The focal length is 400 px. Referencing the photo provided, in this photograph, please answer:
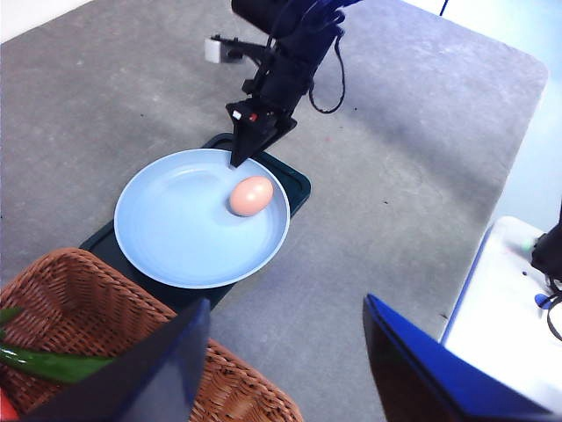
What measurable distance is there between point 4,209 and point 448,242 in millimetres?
559

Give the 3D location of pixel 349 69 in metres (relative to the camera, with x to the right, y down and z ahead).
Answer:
(0.104, -0.259, 0.732)

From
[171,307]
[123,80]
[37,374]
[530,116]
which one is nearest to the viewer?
[37,374]

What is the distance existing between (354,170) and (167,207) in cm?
26.8

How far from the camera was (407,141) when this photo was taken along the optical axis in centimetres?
63.6

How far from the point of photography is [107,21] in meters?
0.735

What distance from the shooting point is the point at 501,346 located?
449 mm

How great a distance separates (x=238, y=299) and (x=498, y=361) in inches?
11.57

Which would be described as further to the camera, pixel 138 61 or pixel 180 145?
pixel 138 61

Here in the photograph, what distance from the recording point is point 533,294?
49.2 cm

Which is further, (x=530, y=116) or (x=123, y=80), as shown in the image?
(x=530, y=116)

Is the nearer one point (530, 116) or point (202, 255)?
point (202, 255)

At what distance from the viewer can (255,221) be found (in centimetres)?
50.6

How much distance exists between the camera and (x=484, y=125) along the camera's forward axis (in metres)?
0.681

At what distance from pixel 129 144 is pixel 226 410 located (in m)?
0.383

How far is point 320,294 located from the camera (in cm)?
46.5

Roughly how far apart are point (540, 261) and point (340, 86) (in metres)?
0.410

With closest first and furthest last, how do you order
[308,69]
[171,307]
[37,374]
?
[37,374] → [171,307] → [308,69]

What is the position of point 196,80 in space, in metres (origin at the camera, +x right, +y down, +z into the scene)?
(-0.159, -0.216, 0.665)

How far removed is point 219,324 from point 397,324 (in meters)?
0.357

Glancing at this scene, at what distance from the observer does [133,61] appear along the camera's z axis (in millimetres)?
675

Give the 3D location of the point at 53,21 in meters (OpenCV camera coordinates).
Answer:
(-0.431, -0.340, 0.719)

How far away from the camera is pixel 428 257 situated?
512 mm
